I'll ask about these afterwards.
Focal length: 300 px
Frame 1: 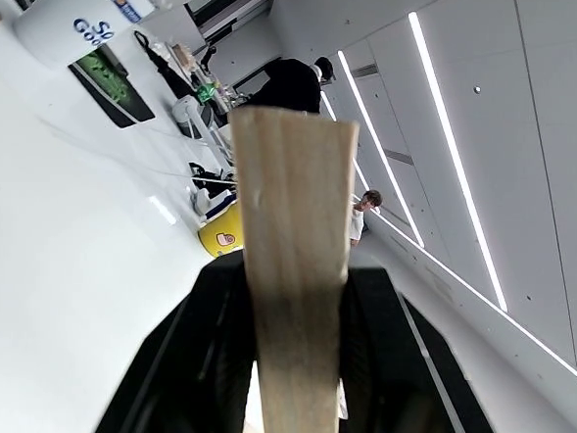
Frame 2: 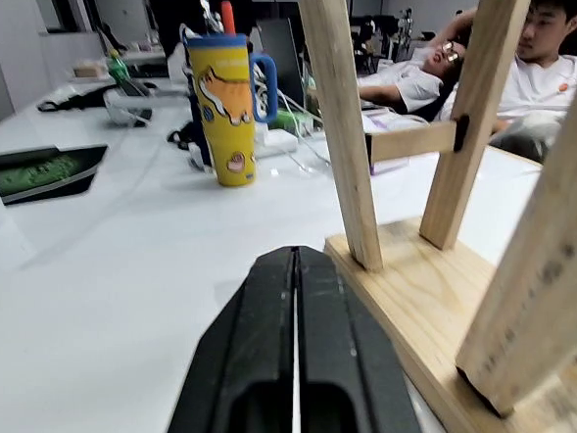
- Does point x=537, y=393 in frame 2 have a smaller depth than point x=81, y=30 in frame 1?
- Yes
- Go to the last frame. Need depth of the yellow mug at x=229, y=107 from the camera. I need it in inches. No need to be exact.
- Around 18 in
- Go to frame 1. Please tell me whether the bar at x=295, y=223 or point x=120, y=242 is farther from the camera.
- Point x=120, y=242
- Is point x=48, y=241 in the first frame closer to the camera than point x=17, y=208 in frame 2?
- Yes
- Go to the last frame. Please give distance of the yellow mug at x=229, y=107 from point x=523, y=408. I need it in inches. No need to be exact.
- Around 18 in
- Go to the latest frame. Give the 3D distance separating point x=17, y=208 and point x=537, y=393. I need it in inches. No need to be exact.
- Around 26 in
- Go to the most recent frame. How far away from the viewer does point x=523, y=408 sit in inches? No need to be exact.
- Around 7 in
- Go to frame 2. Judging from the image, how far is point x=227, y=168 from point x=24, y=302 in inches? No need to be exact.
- Around 12 in
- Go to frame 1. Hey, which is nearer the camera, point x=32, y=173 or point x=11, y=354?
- Point x=11, y=354
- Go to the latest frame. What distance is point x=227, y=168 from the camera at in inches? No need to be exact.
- Around 20 in
